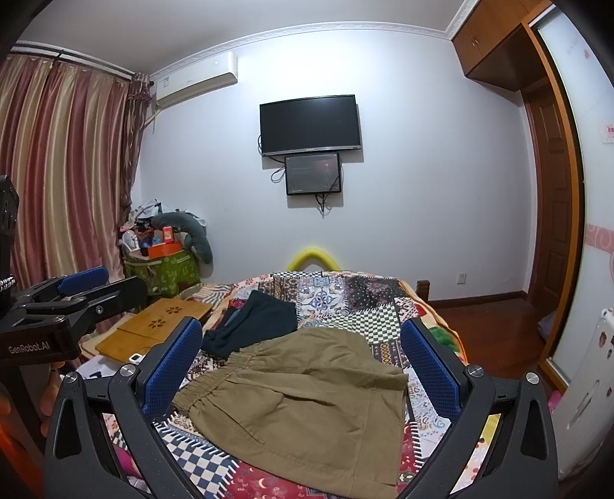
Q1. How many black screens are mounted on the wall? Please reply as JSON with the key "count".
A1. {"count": 2}

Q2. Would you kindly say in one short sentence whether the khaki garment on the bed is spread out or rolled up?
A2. The khaki garment is spread out on the bed.

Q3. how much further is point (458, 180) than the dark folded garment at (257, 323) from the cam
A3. Something like 0.76 m.

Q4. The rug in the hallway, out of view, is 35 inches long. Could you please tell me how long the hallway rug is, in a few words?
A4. 35 inches long

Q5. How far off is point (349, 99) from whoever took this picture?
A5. I'd say 1.45 m.

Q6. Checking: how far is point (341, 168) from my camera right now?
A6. It's roughly 1.62 m from the lens.

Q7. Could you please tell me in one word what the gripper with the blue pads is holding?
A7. Nothing

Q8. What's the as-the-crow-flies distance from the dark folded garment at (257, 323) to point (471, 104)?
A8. Approximately 2.27 m.

